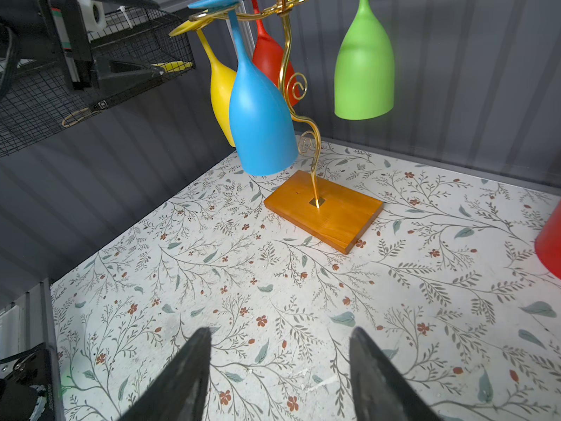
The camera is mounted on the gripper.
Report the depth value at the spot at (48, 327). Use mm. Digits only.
460
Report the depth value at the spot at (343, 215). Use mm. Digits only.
433
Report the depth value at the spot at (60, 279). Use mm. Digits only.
547
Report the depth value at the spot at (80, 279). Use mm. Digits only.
529
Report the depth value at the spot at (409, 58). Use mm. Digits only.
442
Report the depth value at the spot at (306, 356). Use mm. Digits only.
313
